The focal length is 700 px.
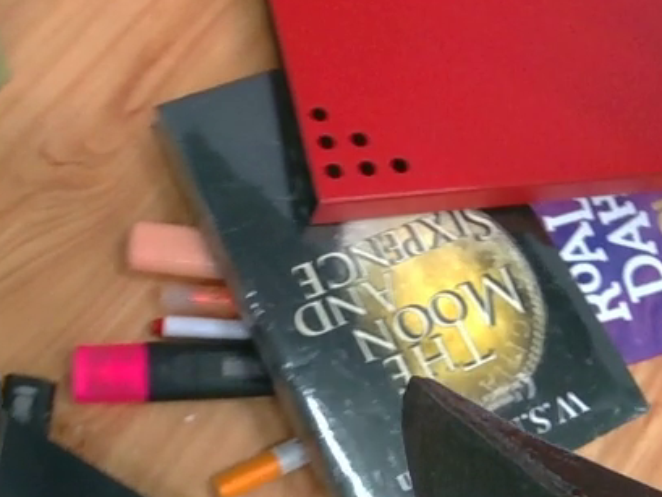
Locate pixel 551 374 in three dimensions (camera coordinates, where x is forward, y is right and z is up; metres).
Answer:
(0.325, 0.095, -0.056)

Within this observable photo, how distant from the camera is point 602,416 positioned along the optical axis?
1.066ft

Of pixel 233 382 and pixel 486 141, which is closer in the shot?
pixel 233 382

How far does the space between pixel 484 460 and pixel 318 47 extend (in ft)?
0.869

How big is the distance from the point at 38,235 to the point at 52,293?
0.030 m

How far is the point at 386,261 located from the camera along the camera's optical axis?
32.2cm

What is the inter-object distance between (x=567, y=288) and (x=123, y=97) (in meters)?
0.233

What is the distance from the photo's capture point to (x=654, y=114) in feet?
1.199

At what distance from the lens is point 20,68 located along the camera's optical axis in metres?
0.341

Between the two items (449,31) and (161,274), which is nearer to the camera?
(161,274)

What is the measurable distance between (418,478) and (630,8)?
1.089ft

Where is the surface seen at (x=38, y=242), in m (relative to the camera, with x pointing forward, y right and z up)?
(0.318, -0.140, 0.004)

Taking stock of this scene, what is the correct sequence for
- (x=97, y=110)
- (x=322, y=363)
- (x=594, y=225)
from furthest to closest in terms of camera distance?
(x=594, y=225), (x=97, y=110), (x=322, y=363)

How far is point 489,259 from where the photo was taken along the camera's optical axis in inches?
13.30

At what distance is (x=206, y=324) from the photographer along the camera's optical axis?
0.316m

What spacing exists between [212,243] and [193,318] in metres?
0.036

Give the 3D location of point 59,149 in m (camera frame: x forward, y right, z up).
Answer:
(0.333, -0.134, 0.049)

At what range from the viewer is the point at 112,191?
0.334 m

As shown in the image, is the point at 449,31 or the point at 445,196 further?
the point at 449,31

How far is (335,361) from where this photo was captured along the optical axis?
0.974ft

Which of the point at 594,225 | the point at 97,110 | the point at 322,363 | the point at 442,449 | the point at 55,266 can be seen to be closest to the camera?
the point at 442,449

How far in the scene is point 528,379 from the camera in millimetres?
320
